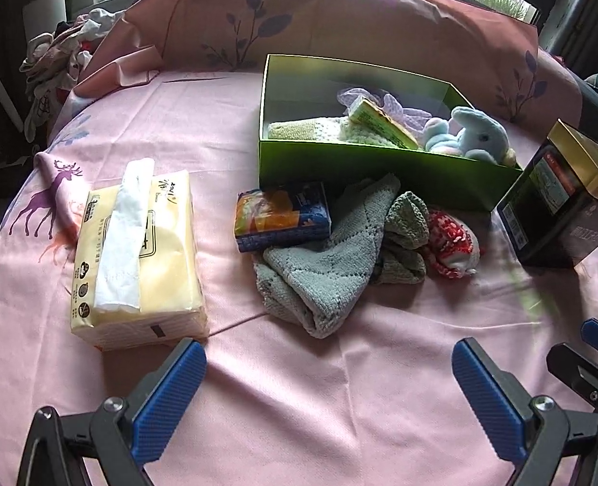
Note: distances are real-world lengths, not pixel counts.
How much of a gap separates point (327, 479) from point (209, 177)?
0.897 feet

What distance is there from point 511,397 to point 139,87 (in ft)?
1.789

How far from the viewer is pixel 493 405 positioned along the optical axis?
6.5cm

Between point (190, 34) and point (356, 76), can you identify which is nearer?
point (356, 76)

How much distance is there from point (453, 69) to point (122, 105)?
59.5 centimetres

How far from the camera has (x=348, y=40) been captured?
1.455 feet

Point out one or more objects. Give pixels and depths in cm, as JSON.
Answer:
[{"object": "green box", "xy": [380, 173], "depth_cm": 24.4}, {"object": "small packet", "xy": [283, 216], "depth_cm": 21.6}, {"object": "tissue pack", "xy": [136, 255], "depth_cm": 15.5}]

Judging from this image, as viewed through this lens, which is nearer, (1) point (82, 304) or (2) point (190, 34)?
(1) point (82, 304)

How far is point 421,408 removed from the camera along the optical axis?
6.59 inches

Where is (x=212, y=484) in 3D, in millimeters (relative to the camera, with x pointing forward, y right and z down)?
(129, -58, 144)

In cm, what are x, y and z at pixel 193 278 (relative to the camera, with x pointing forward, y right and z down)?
(16.7, -6.3, 2.0)

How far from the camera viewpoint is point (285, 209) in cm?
22.1

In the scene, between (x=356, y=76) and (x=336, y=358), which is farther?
(x=356, y=76)

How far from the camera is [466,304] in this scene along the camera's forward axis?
22.0 cm

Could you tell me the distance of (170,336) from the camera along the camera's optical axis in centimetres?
17.4

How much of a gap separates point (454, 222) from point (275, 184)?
156 millimetres

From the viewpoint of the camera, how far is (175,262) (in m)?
0.168

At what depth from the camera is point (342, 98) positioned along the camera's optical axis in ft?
1.052
